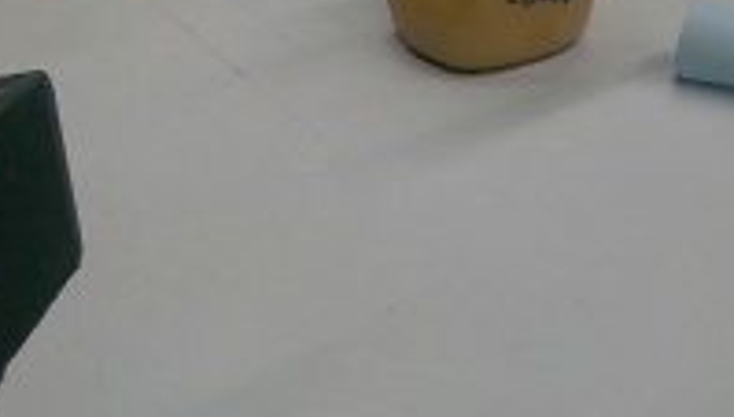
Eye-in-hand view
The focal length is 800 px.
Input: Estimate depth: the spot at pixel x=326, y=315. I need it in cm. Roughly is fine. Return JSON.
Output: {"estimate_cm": 21}
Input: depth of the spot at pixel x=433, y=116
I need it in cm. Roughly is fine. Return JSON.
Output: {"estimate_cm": 28}
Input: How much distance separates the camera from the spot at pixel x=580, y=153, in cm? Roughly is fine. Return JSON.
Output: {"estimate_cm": 27}
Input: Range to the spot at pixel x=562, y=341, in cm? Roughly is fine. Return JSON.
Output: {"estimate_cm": 20}
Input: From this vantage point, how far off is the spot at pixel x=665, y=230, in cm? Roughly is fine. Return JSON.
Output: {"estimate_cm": 23}
